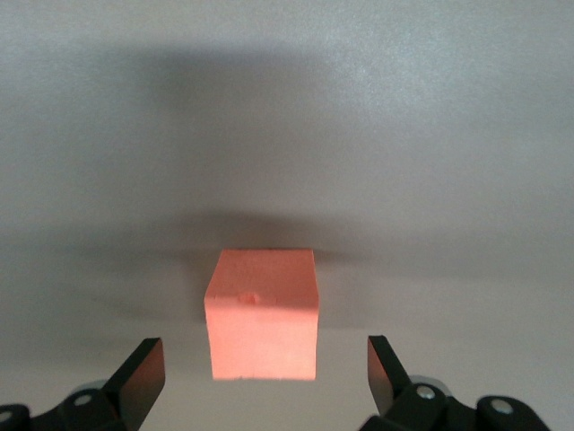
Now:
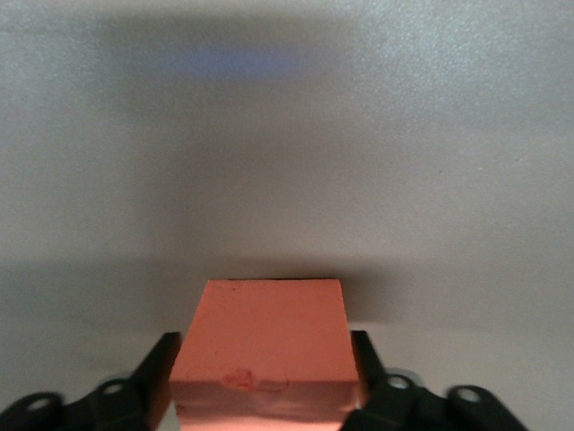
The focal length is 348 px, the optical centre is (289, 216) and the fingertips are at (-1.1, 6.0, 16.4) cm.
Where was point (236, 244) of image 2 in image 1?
[240, 211]
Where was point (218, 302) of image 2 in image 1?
[230, 261]
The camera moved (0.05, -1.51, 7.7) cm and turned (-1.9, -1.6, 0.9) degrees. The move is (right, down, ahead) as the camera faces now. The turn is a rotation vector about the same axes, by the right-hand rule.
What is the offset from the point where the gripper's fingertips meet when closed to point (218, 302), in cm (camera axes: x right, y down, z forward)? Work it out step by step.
Match in image 1: (230, 261)
Lens distortion: small
Corrected for the turn = (230, 261) rotated by (1.9, 1.6, -0.9) degrees = (241, 250)
Shift in y = 250 - 302 = -52 px
Pixels from centre = 250 - 216 = 34 px
Depth = (focal length × move down - pixels from centre × move ahead) / shift = (348 × (-1.51) - 34 × 7.7) / (-52) = (-525.48 - 261.8) / (-52) = -787.28 / (-52) = 15.1 cm
Right of the camera = (x - centre x) × depth / focal length = (218 - 289) × 15.1 / 348 = -3.1 cm
Down from the camera = (y - centre y) × depth / focal length = (302 - 216) × 15.1 / 348 = 3.7 cm
From the fingertips = (right, down, depth) - fingertips = (-3.1, 3.7, 15.1) - (-1.1, 6.0, 16.4) = (-2.0, -2.3, -1.3) cm
Between the fingers? no
